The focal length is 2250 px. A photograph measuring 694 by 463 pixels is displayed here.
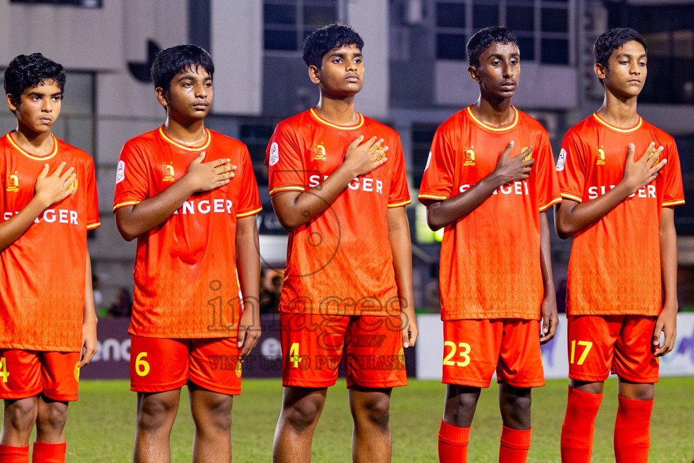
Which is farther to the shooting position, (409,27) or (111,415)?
(409,27)

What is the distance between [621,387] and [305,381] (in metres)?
2.02

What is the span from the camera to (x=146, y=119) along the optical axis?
54260 mm

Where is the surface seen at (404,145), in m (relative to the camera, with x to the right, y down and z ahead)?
(1.57, -2.34, 61.62)

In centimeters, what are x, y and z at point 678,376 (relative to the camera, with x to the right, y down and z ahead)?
(596, 260, 4060)

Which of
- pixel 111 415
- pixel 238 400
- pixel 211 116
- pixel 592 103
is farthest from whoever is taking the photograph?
pixel 592 103

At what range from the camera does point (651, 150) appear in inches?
463

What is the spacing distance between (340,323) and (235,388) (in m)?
0.61

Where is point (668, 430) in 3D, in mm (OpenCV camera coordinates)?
(3494, 2167, 24546)

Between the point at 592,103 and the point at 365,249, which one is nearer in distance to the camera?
the point at 365,249

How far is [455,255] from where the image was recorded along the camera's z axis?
11.3 meters

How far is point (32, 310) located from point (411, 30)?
5387 cm

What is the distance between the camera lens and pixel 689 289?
64410 millimetres

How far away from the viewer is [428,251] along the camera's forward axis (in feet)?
203

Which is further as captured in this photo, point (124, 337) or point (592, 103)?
point (592, 103)

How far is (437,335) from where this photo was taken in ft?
130

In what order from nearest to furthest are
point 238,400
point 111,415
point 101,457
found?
point 101,457 < point 111,415 < point 238,400

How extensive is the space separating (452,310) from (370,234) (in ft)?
1.89

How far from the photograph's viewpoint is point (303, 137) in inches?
438

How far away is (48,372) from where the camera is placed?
35.6 ft

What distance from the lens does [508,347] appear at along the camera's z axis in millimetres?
11257

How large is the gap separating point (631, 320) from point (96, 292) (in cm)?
3621

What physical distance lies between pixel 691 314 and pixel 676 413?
12.8 meters
